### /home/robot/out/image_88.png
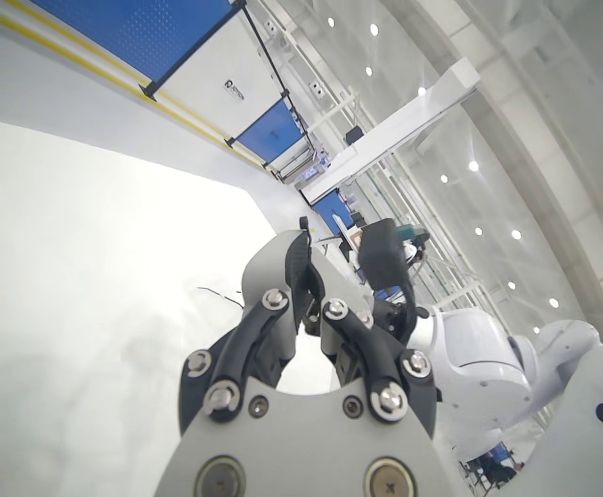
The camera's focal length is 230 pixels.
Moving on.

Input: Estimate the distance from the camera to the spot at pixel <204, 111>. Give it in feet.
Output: 8.3 ft
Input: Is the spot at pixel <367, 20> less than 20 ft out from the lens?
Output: yes
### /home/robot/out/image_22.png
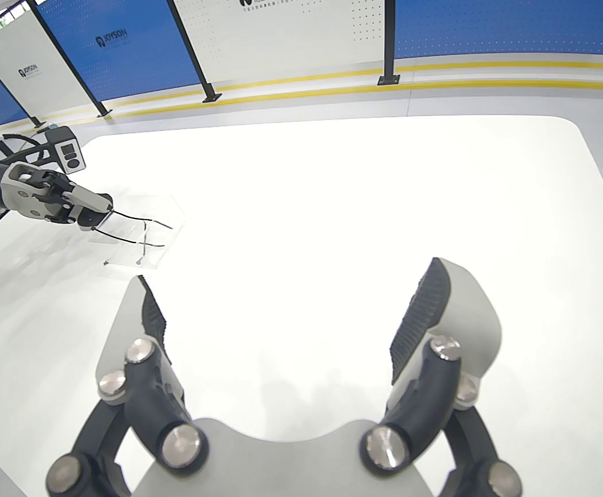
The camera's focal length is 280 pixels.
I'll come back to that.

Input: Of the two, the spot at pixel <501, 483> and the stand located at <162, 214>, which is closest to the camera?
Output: the spot at pixel <501, 483>
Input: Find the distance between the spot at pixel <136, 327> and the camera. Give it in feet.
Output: 0.3 ft
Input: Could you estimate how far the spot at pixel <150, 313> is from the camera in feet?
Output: 0.3 ft
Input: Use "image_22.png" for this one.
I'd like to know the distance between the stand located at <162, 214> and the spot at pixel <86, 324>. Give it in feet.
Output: 0.6 ft
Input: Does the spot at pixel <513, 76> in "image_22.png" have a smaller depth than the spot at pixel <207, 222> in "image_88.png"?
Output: no
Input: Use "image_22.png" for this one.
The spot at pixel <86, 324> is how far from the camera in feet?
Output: 1.0 ft
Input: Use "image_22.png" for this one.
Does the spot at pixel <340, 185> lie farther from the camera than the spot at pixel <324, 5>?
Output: no
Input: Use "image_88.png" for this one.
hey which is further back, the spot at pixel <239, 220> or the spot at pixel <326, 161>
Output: the spot at pixel <326, 161>
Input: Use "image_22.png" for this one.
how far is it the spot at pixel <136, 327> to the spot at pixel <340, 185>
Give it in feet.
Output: 1.0 ft
